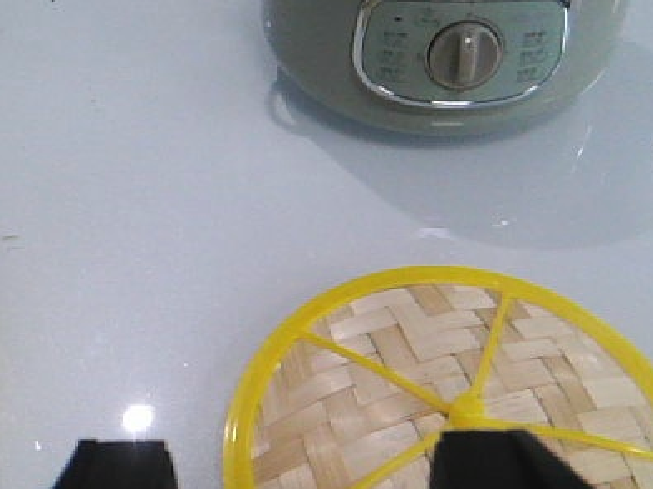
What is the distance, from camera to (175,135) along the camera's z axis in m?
0.55

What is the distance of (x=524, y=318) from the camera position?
423mm

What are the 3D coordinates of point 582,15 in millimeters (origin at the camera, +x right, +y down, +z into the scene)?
(146, -131, 486)

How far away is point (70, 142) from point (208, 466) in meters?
0.26

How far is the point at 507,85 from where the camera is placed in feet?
1.61

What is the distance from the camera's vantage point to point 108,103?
1.890 feet

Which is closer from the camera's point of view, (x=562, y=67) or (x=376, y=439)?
(x=376, y=439)

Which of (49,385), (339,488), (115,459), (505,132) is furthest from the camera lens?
(505,132)

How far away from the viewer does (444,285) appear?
1.444 ft

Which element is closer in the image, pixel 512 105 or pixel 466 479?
pixel 466 479

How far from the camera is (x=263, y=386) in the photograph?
15.64 inches

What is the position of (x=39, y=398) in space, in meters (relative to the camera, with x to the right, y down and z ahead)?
(-0.148, 0.079, 0.413)

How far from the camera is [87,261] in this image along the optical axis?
476 millimetres

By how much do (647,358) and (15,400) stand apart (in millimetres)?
329

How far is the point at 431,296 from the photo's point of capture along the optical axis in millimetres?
432

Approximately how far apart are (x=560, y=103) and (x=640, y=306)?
146 mm

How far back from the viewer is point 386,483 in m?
0.35

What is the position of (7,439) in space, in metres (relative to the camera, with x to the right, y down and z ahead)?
(-0.158, 0.097, 0.397)

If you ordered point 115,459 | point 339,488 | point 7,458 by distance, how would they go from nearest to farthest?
point 115,459
point 339,488
point 7,458

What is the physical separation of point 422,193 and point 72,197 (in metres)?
0.22

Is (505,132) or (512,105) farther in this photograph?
(505,132)

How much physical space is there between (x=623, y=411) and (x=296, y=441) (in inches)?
6.00

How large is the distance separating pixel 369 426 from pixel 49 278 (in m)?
0.21
